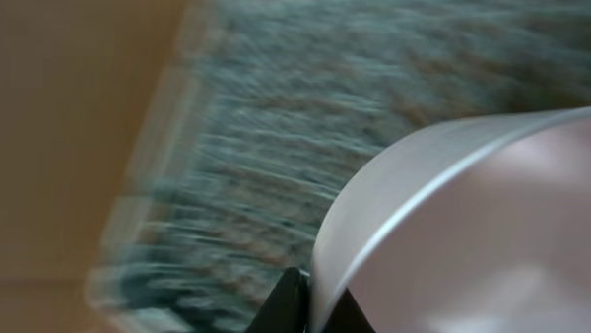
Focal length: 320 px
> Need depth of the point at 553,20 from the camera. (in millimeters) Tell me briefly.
The depth is 301 millimetres.
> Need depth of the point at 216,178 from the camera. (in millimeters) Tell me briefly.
The depth is 488 millimetres.
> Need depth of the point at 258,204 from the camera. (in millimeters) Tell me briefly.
The depth is 434 millimetres.
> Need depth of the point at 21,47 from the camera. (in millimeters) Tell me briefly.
The depth is 450 millimetres.
